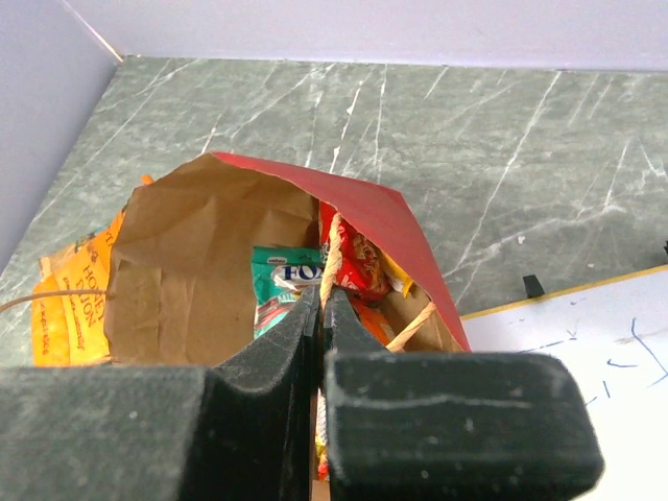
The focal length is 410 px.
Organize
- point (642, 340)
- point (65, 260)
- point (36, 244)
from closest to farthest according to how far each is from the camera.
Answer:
point (642, 340), point (65, 260), point (36, 244)

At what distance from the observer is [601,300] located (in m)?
0.397

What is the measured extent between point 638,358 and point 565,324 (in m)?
0.064

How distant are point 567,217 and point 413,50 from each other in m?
0.326

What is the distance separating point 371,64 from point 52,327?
599 millimetres

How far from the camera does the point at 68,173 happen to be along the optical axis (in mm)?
712

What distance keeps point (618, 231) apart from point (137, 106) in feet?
2.520

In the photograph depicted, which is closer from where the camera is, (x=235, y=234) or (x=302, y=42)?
(x=235, y=234)

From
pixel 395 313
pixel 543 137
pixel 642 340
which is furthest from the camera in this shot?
pixel 543 137

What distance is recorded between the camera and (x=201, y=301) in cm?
41.4

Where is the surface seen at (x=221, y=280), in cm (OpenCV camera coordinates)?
(-12.3, 3.4, 42.2)

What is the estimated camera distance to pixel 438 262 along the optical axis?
0.491 m

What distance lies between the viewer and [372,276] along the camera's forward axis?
419 millimetres

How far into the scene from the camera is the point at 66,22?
0.721 m

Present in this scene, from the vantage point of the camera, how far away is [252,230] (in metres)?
0.428

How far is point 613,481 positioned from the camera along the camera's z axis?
0.279 metres

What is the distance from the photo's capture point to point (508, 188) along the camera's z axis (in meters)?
0.505

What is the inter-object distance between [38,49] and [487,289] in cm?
81.0

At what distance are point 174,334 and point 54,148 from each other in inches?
21.89

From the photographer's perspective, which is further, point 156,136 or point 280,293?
point 156,136

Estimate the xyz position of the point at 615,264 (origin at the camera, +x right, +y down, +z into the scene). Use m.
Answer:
(0.298, 0.019, 0.442)

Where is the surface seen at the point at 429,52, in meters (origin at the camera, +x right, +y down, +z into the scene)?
(0.128, -0.285, 0.597)

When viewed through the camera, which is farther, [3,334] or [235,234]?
[3,334]
